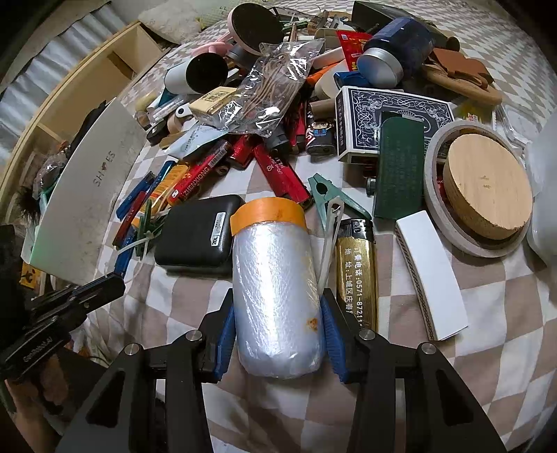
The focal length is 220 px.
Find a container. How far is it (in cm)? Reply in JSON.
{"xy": [277, 310], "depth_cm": 8.6}
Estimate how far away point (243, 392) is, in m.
0.107
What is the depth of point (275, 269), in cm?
9.5
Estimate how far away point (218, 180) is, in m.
0.193
